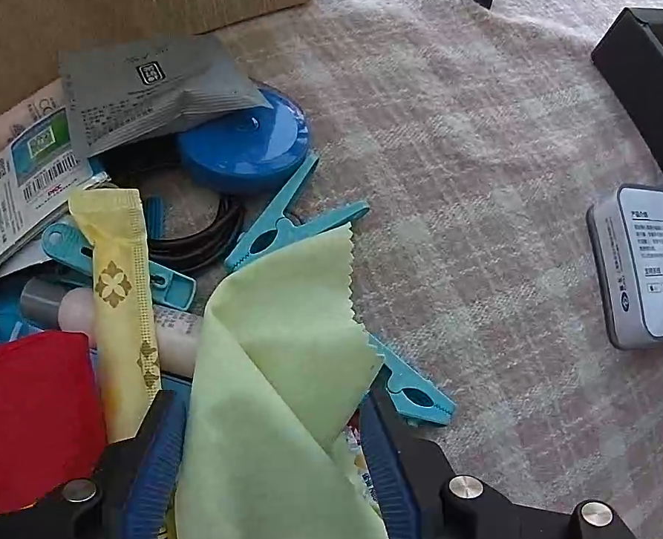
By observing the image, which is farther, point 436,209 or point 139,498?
point 436,209

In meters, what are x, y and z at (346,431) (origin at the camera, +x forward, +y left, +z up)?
(0.138, -0.006, -0.051)

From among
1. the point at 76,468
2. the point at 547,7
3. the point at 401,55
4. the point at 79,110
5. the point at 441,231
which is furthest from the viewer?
the point at 547,7

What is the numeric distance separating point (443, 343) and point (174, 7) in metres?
0.180

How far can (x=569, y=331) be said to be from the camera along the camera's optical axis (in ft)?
0.562

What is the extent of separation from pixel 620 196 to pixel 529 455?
113 millimetres

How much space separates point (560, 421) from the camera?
16.1 centimetres

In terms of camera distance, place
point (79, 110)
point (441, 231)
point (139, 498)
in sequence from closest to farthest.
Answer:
point (139, 498)
point (79, 110)
point (441, 231)

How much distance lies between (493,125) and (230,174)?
0.405 feet

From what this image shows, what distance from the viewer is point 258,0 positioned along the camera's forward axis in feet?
0.616

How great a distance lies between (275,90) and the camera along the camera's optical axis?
175 millimetres

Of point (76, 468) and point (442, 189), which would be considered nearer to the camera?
point (76, 468)

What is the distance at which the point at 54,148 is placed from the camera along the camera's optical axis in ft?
0.462

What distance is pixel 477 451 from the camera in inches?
6.06

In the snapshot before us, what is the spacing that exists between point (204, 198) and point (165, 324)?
56 mm

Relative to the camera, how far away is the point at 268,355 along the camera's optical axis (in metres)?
0.128

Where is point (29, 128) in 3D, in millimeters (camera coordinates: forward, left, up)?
(149, 121, 59)

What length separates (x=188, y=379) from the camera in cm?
13.4

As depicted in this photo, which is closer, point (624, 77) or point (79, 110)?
point (79, 110)

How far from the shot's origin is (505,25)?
21.3 centimetres

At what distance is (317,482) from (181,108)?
12.7 cm

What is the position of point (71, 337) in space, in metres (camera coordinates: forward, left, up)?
(0.100, 0.065, -0.017)

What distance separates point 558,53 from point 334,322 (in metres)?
0.207
